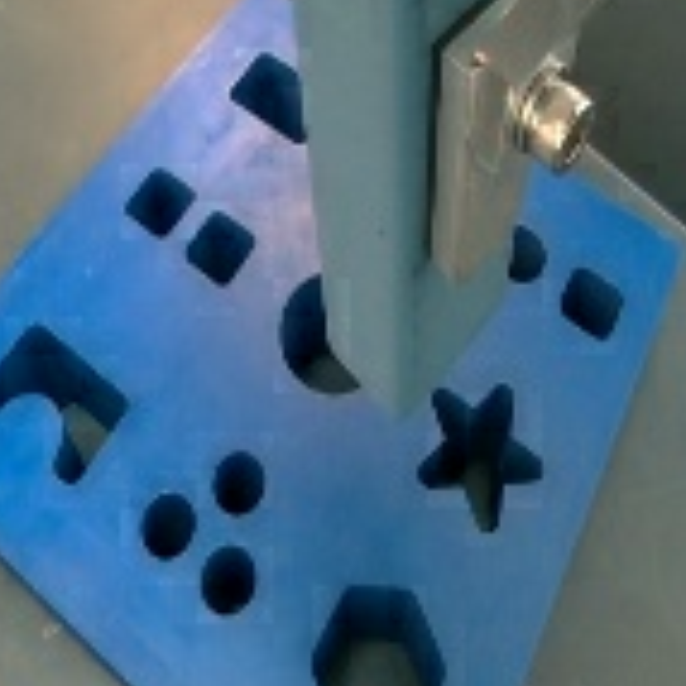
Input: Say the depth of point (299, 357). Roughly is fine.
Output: Around 0.33 metres.
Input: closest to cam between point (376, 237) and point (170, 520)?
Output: Point (376, 237).
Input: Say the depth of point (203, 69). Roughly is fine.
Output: Around 0.35 metres.
